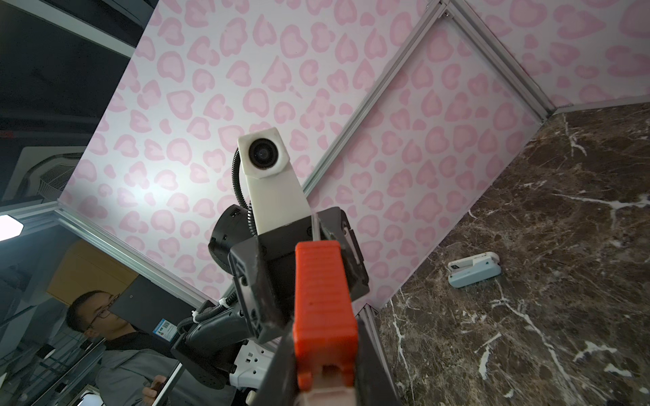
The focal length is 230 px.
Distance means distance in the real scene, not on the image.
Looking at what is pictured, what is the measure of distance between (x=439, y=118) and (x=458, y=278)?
40.2 centimetres

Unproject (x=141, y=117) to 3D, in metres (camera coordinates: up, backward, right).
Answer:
(0.220, -0.618, -0.494)

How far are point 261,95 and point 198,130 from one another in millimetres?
196

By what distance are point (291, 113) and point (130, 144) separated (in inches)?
17.94

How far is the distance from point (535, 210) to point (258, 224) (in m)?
0.569

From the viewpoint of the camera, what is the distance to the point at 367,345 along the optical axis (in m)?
0.077

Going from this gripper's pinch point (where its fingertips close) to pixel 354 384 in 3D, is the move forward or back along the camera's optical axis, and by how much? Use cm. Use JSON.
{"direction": "back", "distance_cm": 2.1}

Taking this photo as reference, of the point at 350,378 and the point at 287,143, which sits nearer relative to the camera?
the point at 350,378

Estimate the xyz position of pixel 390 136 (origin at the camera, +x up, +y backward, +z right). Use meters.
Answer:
(0.177, -0.646, 0.189)

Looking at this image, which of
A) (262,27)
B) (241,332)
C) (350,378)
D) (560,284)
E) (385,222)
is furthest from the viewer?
(385,222)

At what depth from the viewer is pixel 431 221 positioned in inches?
27.78

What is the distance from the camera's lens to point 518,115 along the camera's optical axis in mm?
639

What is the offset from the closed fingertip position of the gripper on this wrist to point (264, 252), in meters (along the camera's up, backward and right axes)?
(0.016, -0.076, -0.043)

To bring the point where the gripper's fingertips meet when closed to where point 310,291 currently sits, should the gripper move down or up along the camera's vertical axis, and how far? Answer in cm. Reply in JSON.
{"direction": "up", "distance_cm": 2.1}

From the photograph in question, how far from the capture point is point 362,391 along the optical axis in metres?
0.061

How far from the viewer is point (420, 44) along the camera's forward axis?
59.2cm

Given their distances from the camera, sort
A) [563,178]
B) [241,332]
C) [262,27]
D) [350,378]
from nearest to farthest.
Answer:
[350,378]
[241,332]
[563,178]
[262,27]

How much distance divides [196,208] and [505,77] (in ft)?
3.012

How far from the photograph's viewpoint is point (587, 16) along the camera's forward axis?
1.342ft

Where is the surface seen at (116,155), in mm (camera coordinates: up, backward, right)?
(126, -638, -581)

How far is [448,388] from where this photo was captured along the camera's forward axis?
411mm

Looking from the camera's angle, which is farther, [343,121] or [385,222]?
[385,222]

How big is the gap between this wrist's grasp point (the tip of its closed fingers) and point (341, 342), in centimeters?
2.8

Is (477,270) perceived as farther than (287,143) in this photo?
No

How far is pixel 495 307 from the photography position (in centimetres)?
42.4

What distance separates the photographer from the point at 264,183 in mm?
184

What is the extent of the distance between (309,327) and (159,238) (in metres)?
0.793
